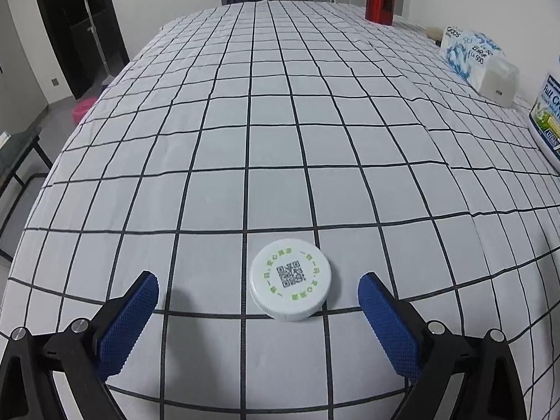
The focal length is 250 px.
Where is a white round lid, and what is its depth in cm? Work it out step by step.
Position in the image: (289, 272)
Edges: (249, 279), (330, 279)
Apparent size = 330 - 249 = 81 px
Physical size ≈ 3.7 cm
Depth = focal length * physical size / apparent size = 250 * 3.7 / 81 = 11.4 cm
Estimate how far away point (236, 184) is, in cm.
15.7
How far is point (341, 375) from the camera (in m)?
0.089
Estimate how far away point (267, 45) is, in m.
0.311
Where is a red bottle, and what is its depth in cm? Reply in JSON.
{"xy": [381, 12], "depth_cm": 41.8}
